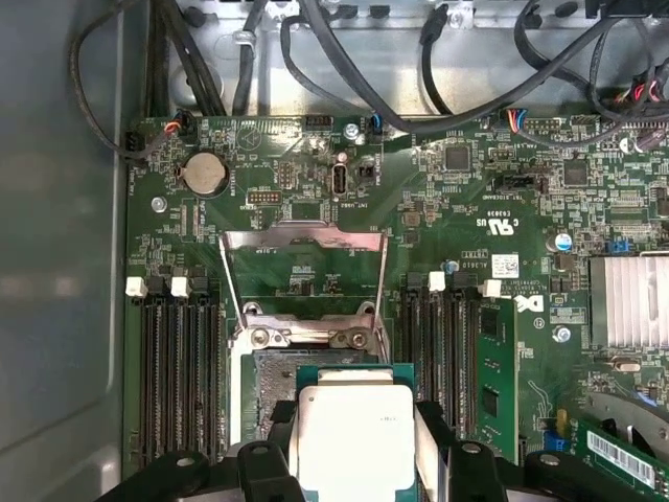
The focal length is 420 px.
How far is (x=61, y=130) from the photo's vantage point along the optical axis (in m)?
0.16

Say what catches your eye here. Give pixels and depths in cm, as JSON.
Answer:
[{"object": "gripped cpu", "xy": [355, 439], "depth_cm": 15.1}]

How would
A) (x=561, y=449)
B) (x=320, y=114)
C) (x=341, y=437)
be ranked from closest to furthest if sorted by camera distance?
(x=341, y=437)
(x=561, y=449)
(x=320, y=114)

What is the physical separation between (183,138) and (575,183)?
190mm

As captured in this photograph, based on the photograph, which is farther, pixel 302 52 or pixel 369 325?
pixel 302 52

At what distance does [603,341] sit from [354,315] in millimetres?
116

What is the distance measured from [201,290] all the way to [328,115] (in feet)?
0.34

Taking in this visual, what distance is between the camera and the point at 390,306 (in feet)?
0.65

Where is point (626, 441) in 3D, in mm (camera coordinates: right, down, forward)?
(108, 68, 150)

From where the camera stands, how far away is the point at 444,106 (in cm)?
20.5

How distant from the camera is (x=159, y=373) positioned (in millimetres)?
197

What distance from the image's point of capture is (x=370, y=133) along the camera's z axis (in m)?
0.20

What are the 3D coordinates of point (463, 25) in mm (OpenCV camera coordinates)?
(70, -123, 220)

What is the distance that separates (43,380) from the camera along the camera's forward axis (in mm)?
149

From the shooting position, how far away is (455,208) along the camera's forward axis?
20.1 cm

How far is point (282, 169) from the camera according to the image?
0.20 meters

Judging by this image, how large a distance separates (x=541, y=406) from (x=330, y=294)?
0.374ft

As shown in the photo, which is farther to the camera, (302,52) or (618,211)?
(302,52)
